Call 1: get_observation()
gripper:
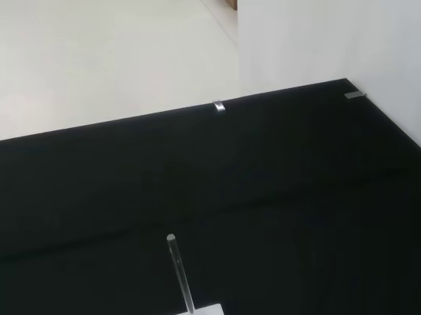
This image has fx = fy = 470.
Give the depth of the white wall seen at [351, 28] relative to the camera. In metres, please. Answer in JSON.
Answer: {"value_m": 1.073}
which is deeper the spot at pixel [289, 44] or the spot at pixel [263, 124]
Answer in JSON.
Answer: {"value": "spot at pixel [289, 44]"}
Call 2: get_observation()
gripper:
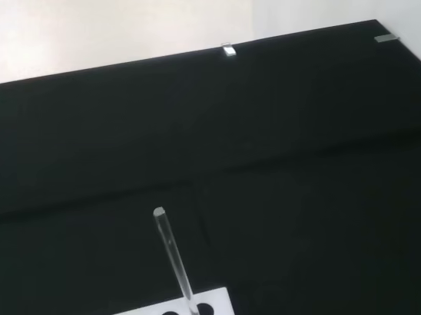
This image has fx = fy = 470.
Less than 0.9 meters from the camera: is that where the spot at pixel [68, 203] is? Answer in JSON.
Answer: {"value": true}
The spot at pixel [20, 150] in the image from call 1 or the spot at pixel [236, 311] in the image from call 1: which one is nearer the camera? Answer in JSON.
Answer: {"value": "spot at pixel [236, 311] in the image from call 1"}
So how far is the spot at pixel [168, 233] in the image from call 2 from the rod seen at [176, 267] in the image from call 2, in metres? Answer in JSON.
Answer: {"value_m": 0.046}
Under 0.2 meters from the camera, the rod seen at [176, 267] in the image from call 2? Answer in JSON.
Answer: {"value": false}
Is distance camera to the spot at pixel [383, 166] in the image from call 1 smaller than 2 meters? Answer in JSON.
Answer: {"value": true}
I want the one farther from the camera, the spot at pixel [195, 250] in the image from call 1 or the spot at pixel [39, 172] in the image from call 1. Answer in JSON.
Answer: {"value": "spot at pixel [39, 172] in the image from call 1"}
